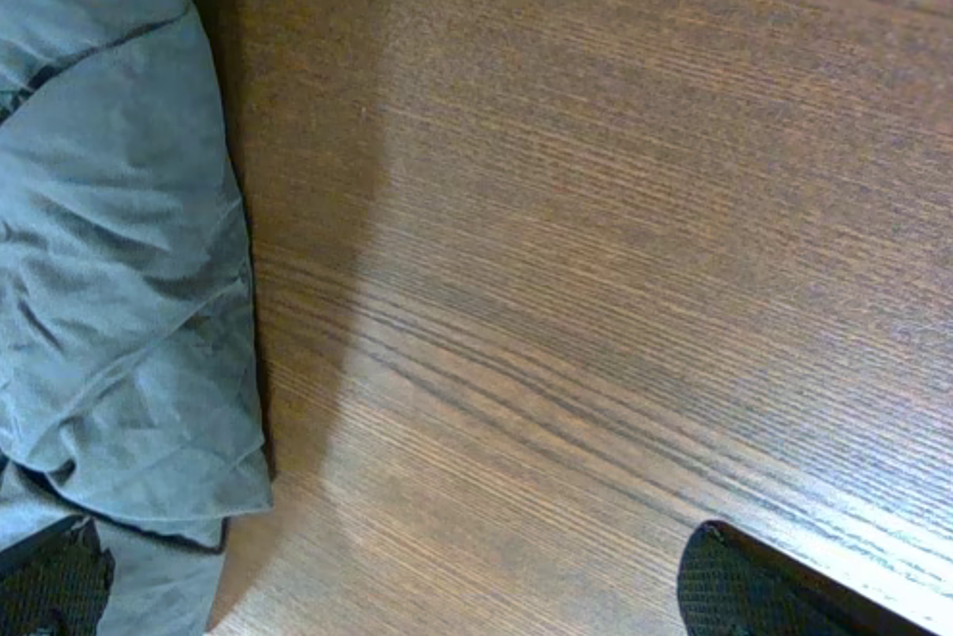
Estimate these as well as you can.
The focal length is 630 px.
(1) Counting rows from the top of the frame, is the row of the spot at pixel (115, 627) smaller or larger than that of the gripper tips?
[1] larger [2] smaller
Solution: 1
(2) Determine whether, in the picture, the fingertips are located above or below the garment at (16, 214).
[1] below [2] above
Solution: 1
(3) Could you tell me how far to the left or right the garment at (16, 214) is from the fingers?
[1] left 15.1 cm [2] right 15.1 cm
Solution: 1
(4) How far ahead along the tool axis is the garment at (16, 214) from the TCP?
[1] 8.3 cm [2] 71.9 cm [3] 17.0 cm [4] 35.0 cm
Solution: 3
